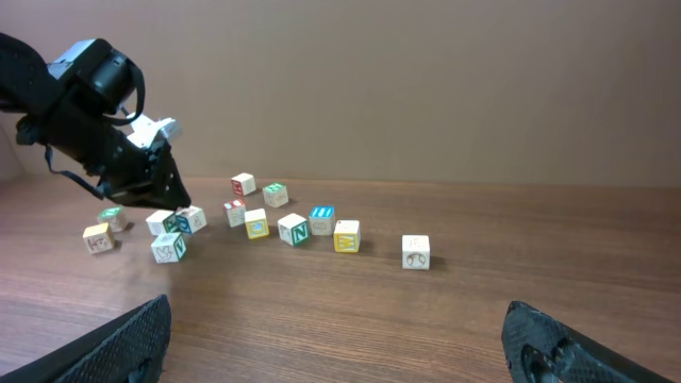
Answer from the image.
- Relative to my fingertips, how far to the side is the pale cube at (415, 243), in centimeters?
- 8.8 centimeters right
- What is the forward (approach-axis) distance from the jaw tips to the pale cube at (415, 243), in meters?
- Approximately 0.266 meters
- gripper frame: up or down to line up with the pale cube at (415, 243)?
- Down
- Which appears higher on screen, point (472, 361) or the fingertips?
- The fingertips
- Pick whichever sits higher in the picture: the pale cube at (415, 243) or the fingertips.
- The pale cube at (415, 243)
